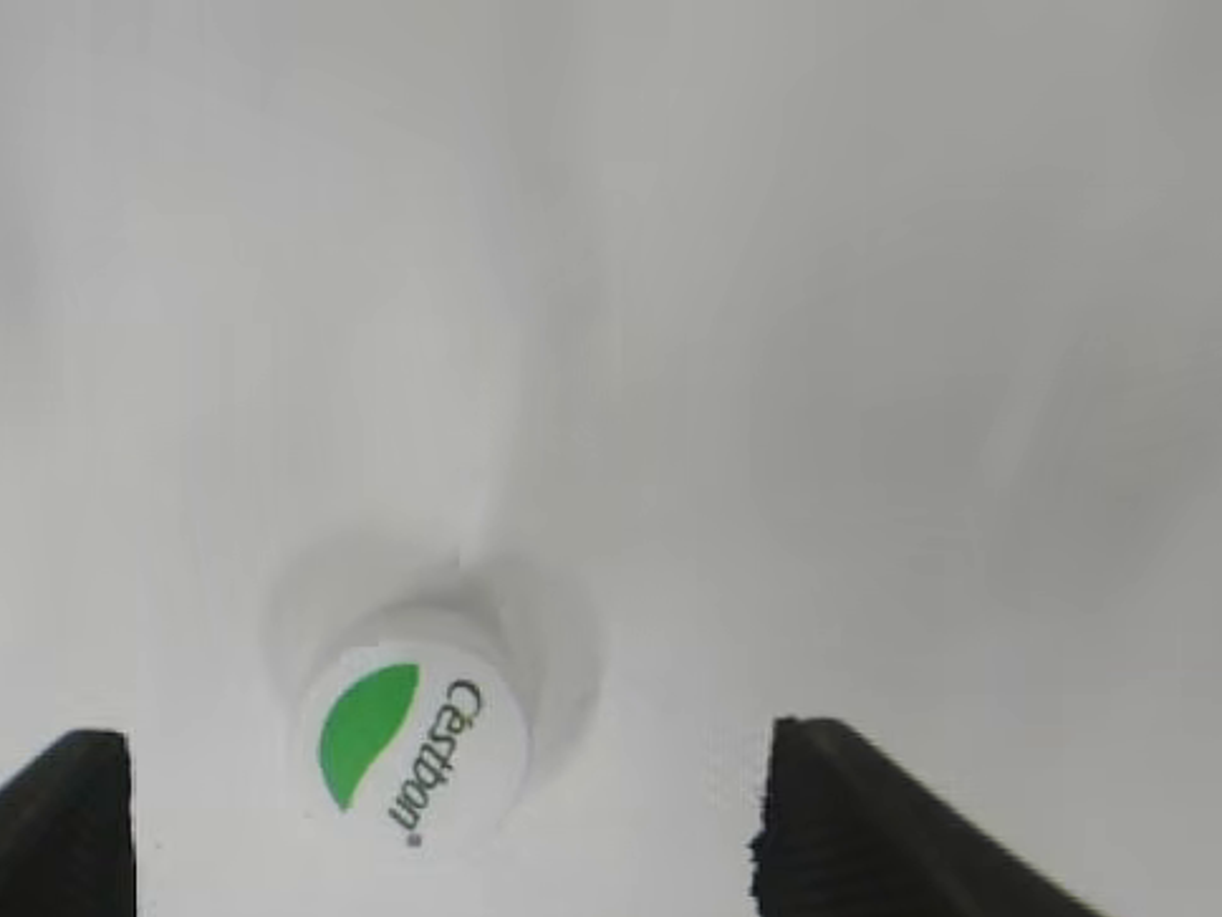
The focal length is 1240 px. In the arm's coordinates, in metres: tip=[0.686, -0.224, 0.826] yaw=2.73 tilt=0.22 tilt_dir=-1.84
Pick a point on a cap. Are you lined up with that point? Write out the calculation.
Cap: at (412, 738)
Spot straight below the gripper: (456, 717)
Error right in the picture ≈ -0.006 m
Error up in the picture ≈ -0.003 m
Picture right, in the arm's axes = (cos(yaw), sin(yaw)) = (cos(2.73), sin(2.73)) = (-0.916, 0.400)
Picture up, in the arm's axes = (-sin(yaw), cos(yaw)) = (-0.400, -0.916)
Move = error right × picture right + error up × picture up = -0.006 × (-0.916, 0.400) + (-0.003) × (-0.400, -0.916) = (0.007, 0.000) m
Target = tip + move = (0.686, -0.224) + (0.007, 0.000) = (0.693, -0.224) m
Distance to move = √(0.007² + 0.000²) = 0.007 m
Lined up (within 0.02 m)? 0.007 < 0.02, so yes
